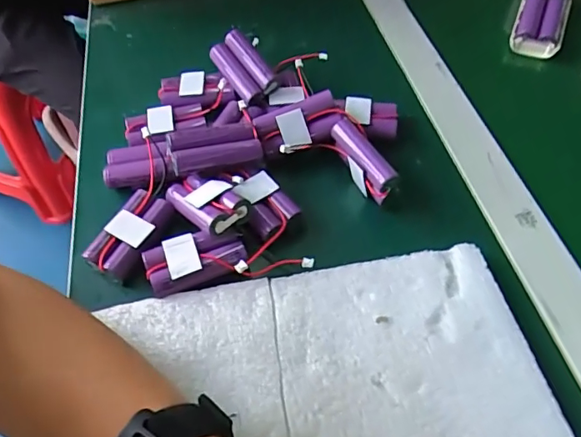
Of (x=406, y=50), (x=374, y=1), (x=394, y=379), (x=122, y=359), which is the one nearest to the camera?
(x=122, y=359)

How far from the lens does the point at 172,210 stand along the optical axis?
360 mm

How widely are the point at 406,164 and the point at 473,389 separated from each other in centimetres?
17.7

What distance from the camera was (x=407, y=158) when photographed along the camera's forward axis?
0.404 metres

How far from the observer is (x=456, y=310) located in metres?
0.317

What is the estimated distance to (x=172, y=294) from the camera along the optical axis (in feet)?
1.075

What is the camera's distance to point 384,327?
312mm

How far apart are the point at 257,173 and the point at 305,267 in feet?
0.265

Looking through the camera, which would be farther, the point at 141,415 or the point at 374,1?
the point at 374,1

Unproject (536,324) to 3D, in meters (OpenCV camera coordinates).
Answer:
(0.148, 0.064, 0.319)

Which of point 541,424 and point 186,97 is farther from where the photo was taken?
point 186,97

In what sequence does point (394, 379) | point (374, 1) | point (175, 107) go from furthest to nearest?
point (374, 1) → point (175, 107) → point (394, 379)

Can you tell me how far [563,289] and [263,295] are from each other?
0.193 metres

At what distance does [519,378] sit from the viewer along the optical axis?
11.74 inches

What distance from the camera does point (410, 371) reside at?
297 millimetres

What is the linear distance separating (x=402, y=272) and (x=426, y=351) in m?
0.054

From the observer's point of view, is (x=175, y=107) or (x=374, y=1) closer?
(x=175, y=107)

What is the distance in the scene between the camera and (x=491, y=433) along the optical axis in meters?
0.281

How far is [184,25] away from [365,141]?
273 mm

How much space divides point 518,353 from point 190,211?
225 millimetres

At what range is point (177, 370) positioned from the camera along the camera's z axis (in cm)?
29.6

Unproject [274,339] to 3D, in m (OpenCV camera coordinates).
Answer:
(-0.010, 0.072, 0.308)

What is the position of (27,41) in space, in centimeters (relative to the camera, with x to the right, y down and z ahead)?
(-43.8, -29.4, 79.5)
